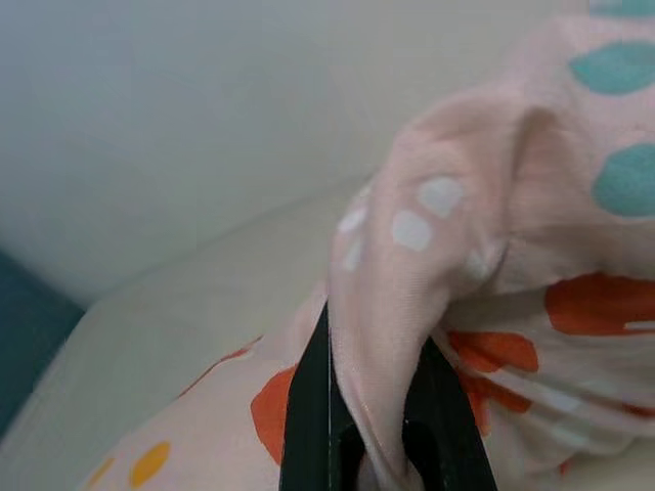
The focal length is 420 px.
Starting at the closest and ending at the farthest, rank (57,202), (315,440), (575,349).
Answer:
1. (315,440)
2. (575,349)
3. (57,202)

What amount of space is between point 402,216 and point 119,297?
1.029 meters

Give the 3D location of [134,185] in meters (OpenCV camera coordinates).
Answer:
(-0.383, -0.109, 0.819)

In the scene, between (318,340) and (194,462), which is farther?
(194,462)

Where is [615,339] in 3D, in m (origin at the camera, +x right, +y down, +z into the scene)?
(0.067, 0.023, 0.096)

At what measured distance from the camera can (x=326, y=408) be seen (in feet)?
0.218

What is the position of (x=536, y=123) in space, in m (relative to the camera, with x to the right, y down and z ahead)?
(0.038, -0.022, 0.076)

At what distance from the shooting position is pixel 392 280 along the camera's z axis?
0.069 meters

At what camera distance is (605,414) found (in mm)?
103

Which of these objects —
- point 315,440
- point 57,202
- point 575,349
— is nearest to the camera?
point 315,440

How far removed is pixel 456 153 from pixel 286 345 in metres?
0.069

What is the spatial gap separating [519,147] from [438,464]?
56 millimetres

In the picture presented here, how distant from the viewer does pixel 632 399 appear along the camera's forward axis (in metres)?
0.098

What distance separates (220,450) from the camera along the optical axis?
10.4 centimetres

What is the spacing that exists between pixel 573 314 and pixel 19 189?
1.013 meters

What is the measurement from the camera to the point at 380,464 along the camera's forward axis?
0.064m

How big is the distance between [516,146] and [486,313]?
0.040m

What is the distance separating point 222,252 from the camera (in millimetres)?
861

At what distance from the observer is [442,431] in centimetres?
6.5

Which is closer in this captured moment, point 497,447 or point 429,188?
point 429,188

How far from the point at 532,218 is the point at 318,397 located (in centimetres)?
5.3

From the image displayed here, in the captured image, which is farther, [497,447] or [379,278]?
[497,447]

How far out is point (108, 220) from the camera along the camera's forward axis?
33.81 inches
